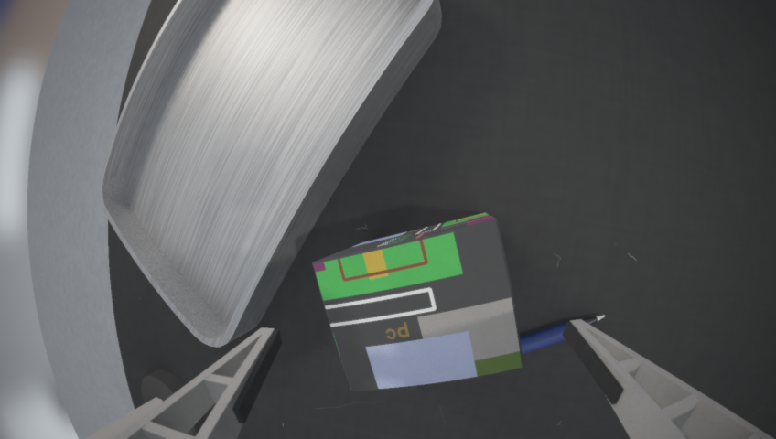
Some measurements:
**Question:** Does the robot need to move its hand up or down, as its camera sees things, to point at pixel (x=420, y=424)?
**Answer:** down

**Question:** The tray @ (x=249, y=141) is how far from the camera?
**Answer:** 0.197 m

**Question:** In the end effector frame, what up/down move lines me up with the tray @ (x=249, y=141)?
**Answer:** up by 0.053 m

**Question:** How far away along the pointing direction is the box @ (x=423, y=305) from the gripper fingertips?
**Answer:** 0.025 m

